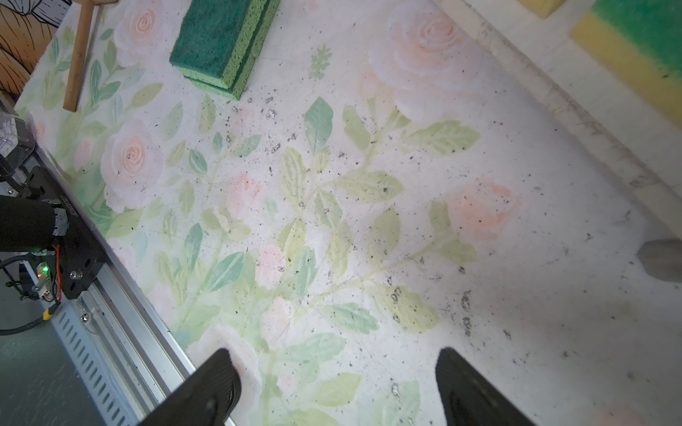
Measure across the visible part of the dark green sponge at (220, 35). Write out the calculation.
True span ≈ 7.2 cm
Edge pixels: (183, 20), (247, 47)
Span in the image = √((247 - 183)² + (47 - 20)²) = 69 px
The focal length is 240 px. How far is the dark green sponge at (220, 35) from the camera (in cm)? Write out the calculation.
Distance = focal length × true span / span in the image = 240 × 7.2 / 69 = 25.0 cm
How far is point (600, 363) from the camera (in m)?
0.158
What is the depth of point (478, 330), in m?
0.179
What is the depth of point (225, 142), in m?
0.266
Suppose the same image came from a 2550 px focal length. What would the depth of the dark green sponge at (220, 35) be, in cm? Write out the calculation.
Distance = focal length × true span / span in the image = 2550 × 7.2 / 69 = 266.1 cm
